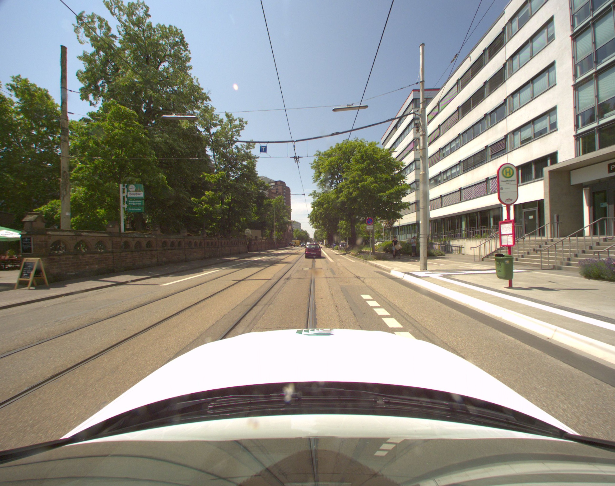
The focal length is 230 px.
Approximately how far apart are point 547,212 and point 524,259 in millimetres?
5082

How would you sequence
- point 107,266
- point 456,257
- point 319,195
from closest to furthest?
point 107,266 < point 456,257 < point 319,195

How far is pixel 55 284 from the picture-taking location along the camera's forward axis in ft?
31.0

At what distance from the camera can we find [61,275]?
33.1 ft

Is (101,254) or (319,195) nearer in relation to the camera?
(101,254)

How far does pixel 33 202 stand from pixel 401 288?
42762mm

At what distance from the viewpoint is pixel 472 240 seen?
18439 mm

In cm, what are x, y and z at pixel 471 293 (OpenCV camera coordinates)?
(421, 135, 607)

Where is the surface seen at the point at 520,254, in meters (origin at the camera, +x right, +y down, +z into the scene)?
(10.99, 0.65, 12.08)

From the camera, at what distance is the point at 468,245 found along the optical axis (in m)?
19.1

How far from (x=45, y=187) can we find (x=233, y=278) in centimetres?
3128

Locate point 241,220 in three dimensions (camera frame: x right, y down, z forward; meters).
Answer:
(-12.66, -3.69, 41.46)

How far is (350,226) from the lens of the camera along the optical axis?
28908mm

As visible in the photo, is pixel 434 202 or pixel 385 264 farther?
pixel 434 202

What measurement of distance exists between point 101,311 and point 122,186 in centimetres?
1219

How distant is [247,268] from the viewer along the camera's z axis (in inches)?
581

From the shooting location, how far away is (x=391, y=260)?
55.6 feet

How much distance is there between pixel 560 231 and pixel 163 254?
1028 inches

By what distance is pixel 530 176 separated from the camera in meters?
18.2

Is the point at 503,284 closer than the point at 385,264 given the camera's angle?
Yes

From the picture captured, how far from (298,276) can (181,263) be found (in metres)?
12.7

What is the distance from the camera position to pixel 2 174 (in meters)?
24.9

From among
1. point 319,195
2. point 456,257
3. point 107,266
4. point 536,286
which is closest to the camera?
point 536,286
